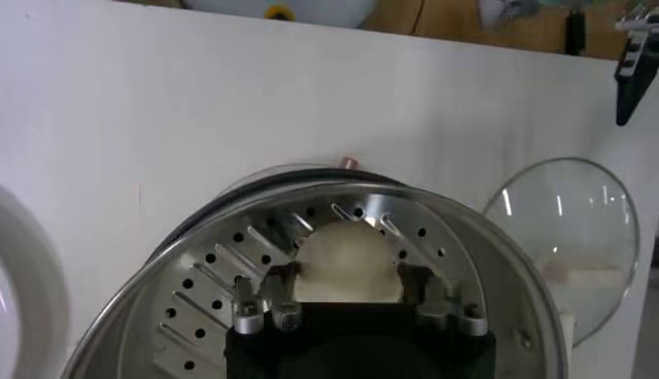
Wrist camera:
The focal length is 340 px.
Which has the lower depth value, the spot at (466, 171) or the spot at (529, 288)?
[A] the spot at (529, 288)
[B] the spot at (466, 171)
[A]
Say how far the spot at (529, 288) is from the spot at (442, 139).
[A] 23.9 cm
[B] 208.2 cm
[C] 101.2 cm
[D] 49.2 cm
[A]
What's the range from the camera to the spot at (9, 162)?
[A] 4.2 cm
[B] 8.2 cm
[C] 31.6 cm
[D] 16.1 cm
[C]
Give me the range from the camera to the spot at (559, 45).
[A] 124.4 cm
[B] 504.7 cm
[C] 250.6 cm
[D] 1016.5 cm
[A]
Find out if the spot at (442, 139) is farther than 20 cm from the camera
[A] No
[B] Yes
[B]
What is the depth value of the spot at (568, 166)?
[A] 118.1 cm
[B] 73.7 cm
[C] 46.0 cm
[C]
Range to the spot at (165, 107)?
[A] 34.0 cm
[B] 16.8 cm
[A]
